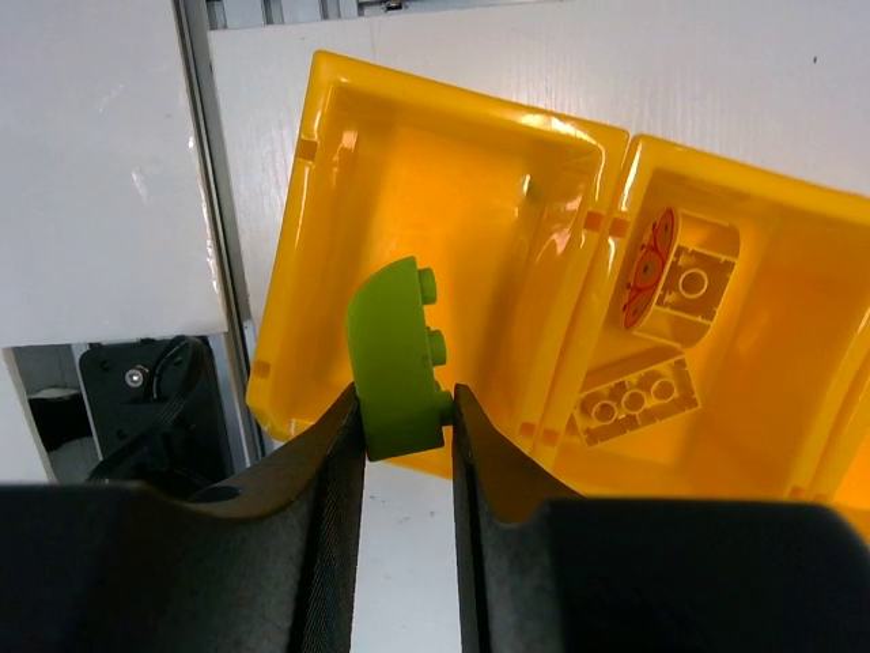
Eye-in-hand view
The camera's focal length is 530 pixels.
Query: What's the overall length of the lime green lego at x=397, y=357? I need it in centimeters. Just the number.
Result: 4.7
Query: Exceeds 5 centimeters in width: the lime green lego at x=397, y=357? (Y/N)
Result: N.
Query: Could you tell me how far apart the orange-yellow tray at x=449, y=112 and the lime green lego at x=397, y=357 really are? I need it in centimeters. Just the number.
Result: 11.1
Query: What distance is the metal rail at x=218, y=204 from the camera at? I need it in centimeters. Just the number.
Result: 28.2
